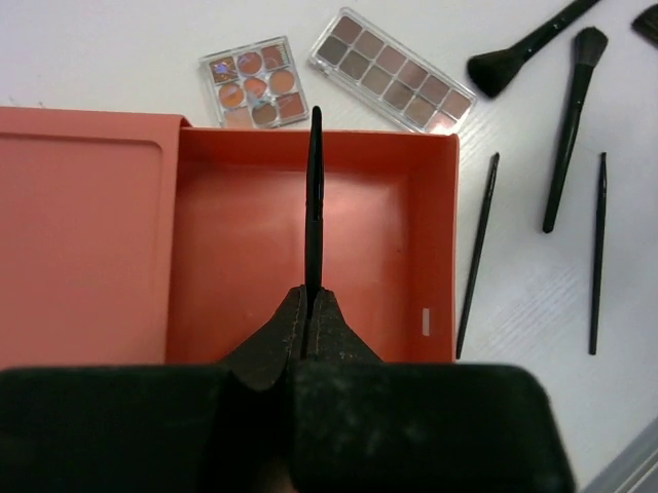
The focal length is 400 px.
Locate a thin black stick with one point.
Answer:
[314, 196]

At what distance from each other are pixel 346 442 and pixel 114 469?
17 millimetres

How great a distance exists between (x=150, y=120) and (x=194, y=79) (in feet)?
0.558

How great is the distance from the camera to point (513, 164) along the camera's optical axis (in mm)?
325

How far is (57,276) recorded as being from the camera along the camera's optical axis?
163mm

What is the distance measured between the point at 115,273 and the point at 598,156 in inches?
14.18

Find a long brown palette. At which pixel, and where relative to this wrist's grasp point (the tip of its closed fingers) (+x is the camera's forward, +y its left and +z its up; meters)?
(391,70), offset (0.171, -0.053, 0.160)

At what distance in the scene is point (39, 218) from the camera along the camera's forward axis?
163 millimetres

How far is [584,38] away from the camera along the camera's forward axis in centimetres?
32.6

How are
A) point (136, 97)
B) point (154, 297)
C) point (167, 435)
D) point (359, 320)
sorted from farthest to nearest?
point (136, 97)
point (359, 320)
point (154, 297)
point (167, 435)

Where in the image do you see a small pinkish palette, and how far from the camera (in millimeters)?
[254,83], 313 millimeters

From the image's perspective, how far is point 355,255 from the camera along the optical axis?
250mm

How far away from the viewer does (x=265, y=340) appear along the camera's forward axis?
0.095m

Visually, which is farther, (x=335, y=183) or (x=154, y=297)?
(x=335, y=183)

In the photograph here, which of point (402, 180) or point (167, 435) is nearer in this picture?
point (167, 435)

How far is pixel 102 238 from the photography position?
164 millimetres

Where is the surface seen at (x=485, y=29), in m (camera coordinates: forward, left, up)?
(0.329, -0.126, 0.180)

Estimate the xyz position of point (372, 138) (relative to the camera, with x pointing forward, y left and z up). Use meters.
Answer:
(0.194, -0.019, 0.053)

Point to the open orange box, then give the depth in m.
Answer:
[238, 258], 0.247 m

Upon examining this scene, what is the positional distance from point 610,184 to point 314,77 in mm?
257

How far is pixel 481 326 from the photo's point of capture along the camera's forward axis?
12.49 inches
